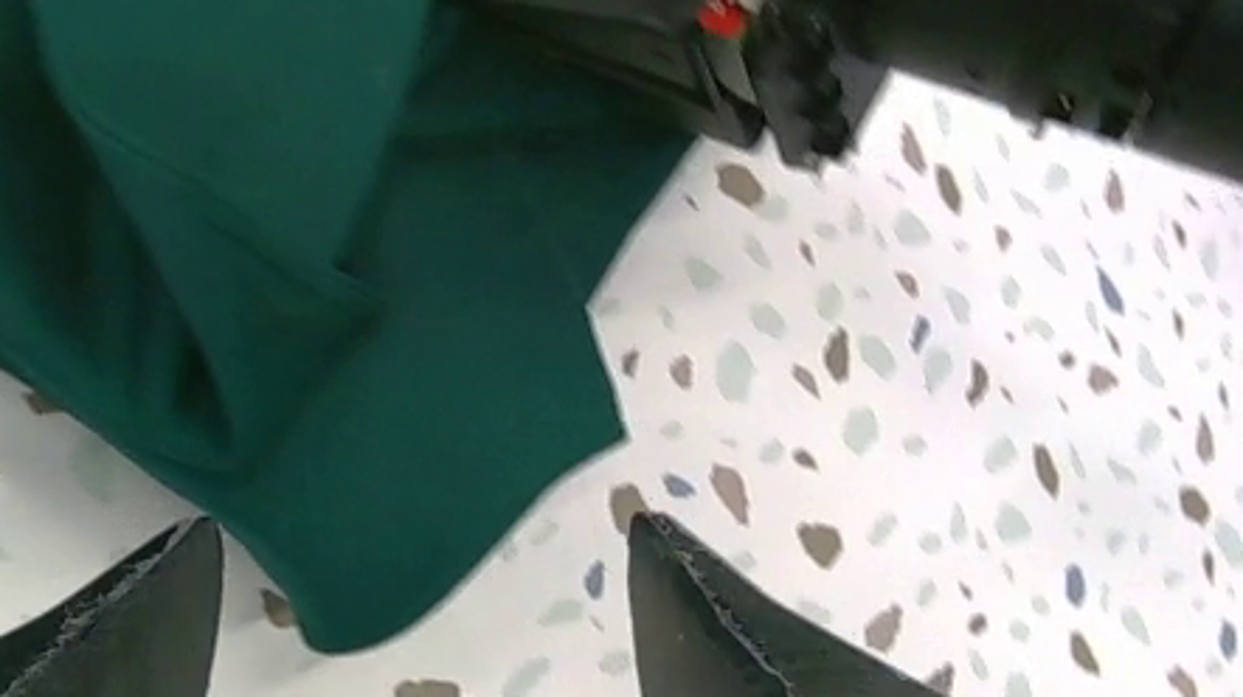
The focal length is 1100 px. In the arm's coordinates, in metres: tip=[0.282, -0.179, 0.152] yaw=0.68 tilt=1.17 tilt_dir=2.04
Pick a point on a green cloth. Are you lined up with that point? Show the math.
Green cloth: pixel (66, 46)
Spot straight below the gripper: (195, 591)
Offset right in the picture ≈ -0.051 m
Offset up in the picture ≈ 0.082 m
Picture right, in the arm's axes = (cos(yaw), sin(yaw)) = (cos(0.68), sin(0.68)) = (0.778, 0.629)
Picture up, in the arm's axes = (-sin(yaw), cos(yaw)) = (-0.629, 0.778)
Move = offset right · picture right + offset up · picture up = -0.051 · (0.778, 0.629) + 0.082 · (-0.629, 0.778) = (-0.091, 0.032) m
Target = tip + move = (0.282, -0.179) + (-0.091, 0.032) = (0.191, -0.147) m
Length of the move = √((-0.091)² + 0.032²) = 0.096 m
Lined up (within 0.02 m)? 0.096 ≥ 0.02, so no
